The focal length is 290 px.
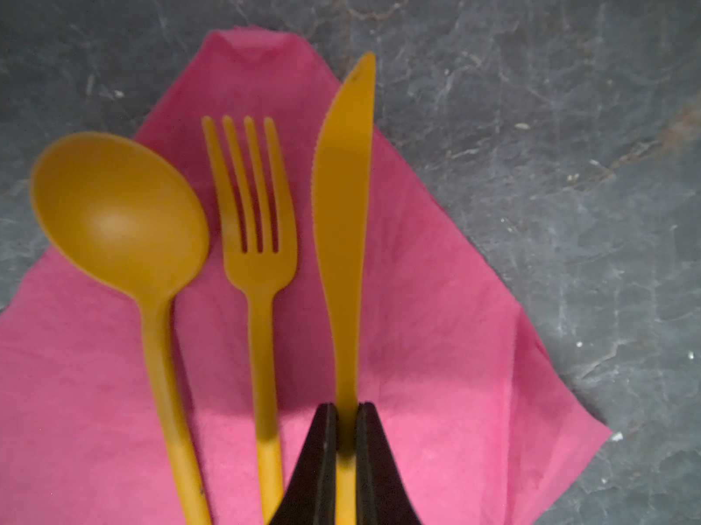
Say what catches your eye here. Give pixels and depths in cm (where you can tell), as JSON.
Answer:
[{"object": "pink paper napkin", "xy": [442, 340], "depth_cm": 10.4}, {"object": "orange plastic knife", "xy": [344, 190]}]

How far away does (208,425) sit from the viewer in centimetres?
10.6

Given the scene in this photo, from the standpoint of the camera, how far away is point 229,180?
8.3cm

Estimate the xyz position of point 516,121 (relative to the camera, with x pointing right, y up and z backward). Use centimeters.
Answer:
(5.2, 4.1, -9.3)

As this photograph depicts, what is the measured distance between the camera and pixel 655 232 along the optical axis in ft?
0.347

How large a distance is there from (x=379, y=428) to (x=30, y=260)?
117 millimetres

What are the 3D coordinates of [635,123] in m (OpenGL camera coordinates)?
(0.092, 0.042, -0.096)

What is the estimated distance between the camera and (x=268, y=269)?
3.59 inches

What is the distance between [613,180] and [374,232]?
0.082 meters

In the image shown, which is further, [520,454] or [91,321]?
[520,454]

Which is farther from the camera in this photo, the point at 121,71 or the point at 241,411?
the point at 241,411

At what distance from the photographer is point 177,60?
81 mm

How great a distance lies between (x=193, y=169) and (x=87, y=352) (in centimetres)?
6.8

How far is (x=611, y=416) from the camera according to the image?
0.123m

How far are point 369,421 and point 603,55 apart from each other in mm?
124

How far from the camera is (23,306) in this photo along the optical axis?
0.296 ft

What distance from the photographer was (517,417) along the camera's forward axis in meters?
0.112

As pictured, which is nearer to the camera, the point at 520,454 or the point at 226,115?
the point at 226,115
